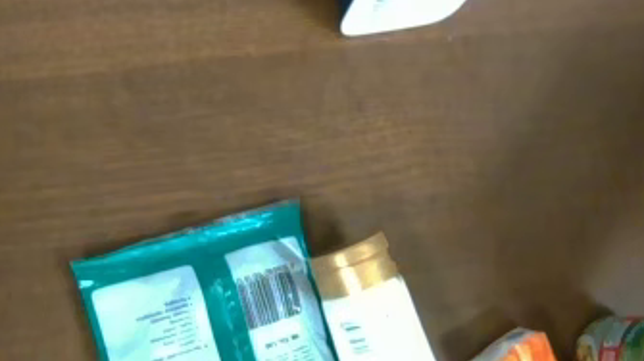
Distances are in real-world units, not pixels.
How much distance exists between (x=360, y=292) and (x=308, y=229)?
0.203ft

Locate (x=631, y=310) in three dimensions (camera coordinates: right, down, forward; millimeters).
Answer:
(217, 93, 474)

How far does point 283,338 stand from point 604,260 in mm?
250

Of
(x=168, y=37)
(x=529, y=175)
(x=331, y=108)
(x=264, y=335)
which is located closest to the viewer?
(x=264, y=335)

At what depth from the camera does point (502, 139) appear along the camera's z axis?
467 mm

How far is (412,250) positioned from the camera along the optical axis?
0.425 m

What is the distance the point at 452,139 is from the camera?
17.83 inches

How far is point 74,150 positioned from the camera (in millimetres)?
362

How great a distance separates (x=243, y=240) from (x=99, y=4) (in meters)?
0.176

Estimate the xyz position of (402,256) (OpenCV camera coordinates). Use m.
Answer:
(0.051, 0.050, 0.422)

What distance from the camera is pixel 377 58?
0.445 m

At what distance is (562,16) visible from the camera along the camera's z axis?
0.507m

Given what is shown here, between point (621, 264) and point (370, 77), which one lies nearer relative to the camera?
point (370, 77)

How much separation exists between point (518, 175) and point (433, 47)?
0.109 m

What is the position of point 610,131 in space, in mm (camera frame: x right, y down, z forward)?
(211, -36, 500)

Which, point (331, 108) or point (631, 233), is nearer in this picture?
point (331, 108)

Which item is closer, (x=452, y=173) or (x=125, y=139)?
(x=125, y=139)

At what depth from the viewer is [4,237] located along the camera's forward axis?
1.110ft

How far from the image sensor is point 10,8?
36.5 centimetres

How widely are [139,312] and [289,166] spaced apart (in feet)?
0.439

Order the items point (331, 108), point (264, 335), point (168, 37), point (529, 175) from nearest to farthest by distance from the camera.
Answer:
point (264, 335)
point (168, 37)
point (331, 108)
point (529, 175)

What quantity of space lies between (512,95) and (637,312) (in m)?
0.178

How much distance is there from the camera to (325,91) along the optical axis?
427mm
